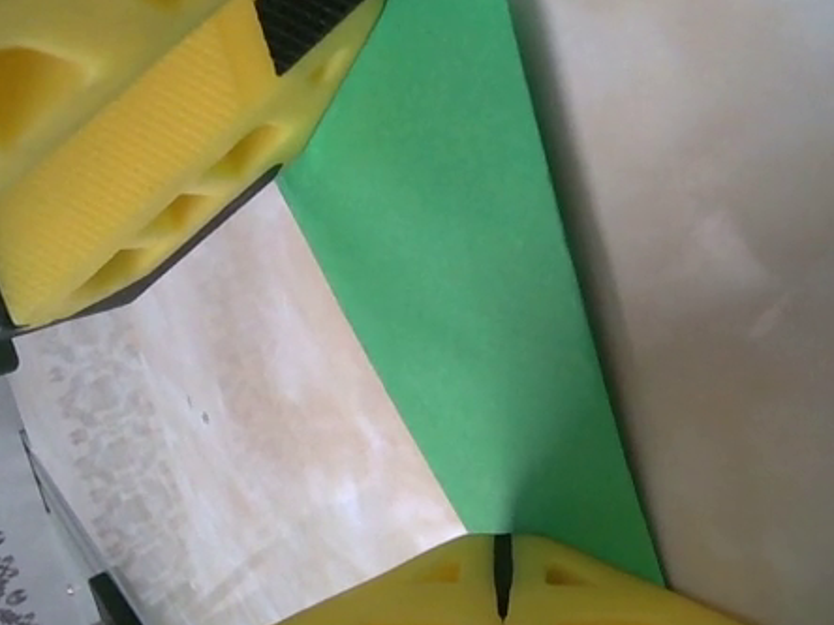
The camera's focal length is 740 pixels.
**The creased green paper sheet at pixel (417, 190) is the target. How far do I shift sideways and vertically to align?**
left 0.010 m, up 0.047 m

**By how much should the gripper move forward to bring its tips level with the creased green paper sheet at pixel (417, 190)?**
0.013 m

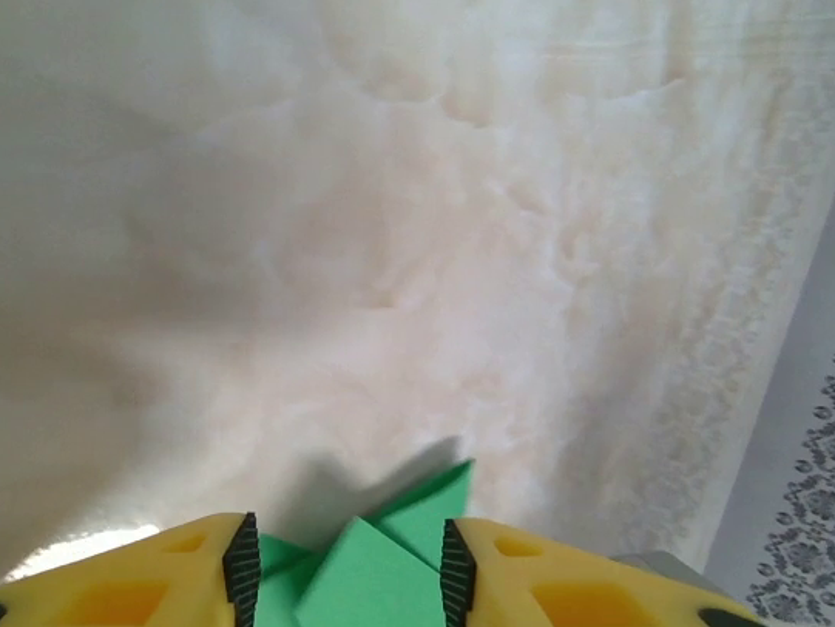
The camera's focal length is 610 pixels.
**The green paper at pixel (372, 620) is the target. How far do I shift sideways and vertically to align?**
right 0.006 m, down 0.067 m

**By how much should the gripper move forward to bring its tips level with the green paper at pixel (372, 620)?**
0.039 m

